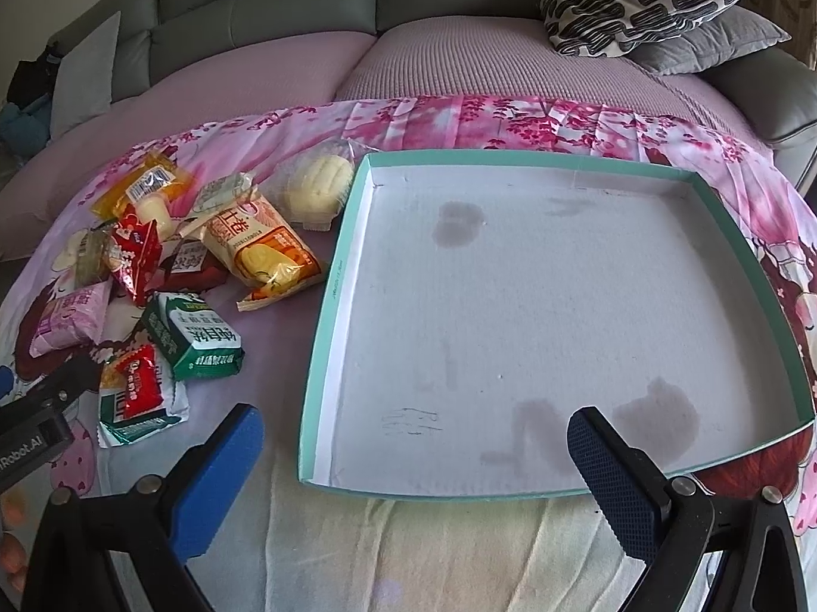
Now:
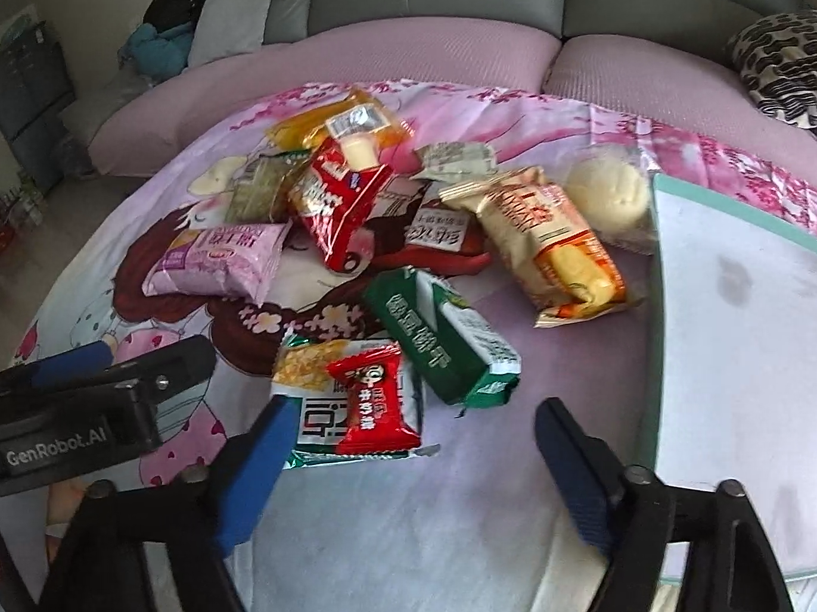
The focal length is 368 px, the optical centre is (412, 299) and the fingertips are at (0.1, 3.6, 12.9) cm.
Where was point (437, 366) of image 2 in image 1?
[172, 353]
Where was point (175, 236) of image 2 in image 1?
[45, 307]
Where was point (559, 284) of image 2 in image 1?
[250, 276]
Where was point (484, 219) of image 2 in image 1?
[206, 242]
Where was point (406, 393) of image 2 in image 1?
[165, 376]
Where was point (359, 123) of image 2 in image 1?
[149, 185]
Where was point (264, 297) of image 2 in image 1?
[100, 337]
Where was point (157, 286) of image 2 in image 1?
[39, 348]
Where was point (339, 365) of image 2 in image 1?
[120, 365]
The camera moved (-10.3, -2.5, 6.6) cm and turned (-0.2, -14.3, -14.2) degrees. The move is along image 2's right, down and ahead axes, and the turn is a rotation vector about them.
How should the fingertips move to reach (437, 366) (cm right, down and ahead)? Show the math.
Match in image 1: (172, 353)
Lens distortion: too large to triangulate
Depth by eye ≈ 13.9 cm
Right of the camera = (x − centre x) × depth / focal length = (437 − 412) × 13.9 / 368 = 0.9 cm
Down from the camera = (y − centre y) × depth / focal length = (366 − 299) × 13.9 / 368 = 2.5 cm
From the fingertips = (right, down, depth) − fingertips = (0.9, 2.5, 13.9) − (0.1, 3.6, 12.9) = (0.8, -1.1, 1.0) cm
Would closing now pinch that exact spot? maybe
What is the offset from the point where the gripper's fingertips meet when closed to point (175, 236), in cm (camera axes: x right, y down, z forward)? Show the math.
Match in image 1: (45, 307)
Lens distortion: too large to triangulate
Depth by eye ≈ 26.3 cm
Right of the camera ≈ -20.3 cm
Down from the camera ≈ -5.4 cm
From the fingertips = (right, down, depth) − fingertips = (-20.3, -5.4, 26.3) − (0.1, 3.6, 12.9) = (-20.4, -9.0, 13.4) cm
Would closing now pinch that exact spot? no
